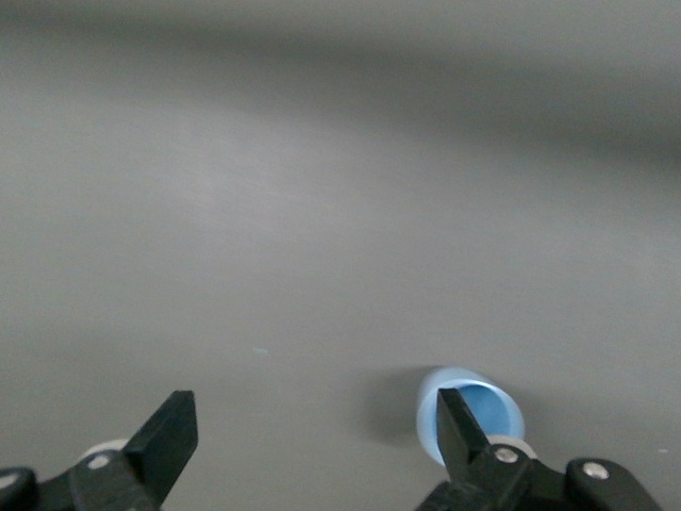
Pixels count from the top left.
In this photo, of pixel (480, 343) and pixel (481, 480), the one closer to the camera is pixel (481, 480).
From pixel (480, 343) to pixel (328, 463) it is 21.8 centimeters.
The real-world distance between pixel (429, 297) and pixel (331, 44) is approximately 31.1 centimeters.
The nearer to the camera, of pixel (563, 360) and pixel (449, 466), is pixel (449, 466).
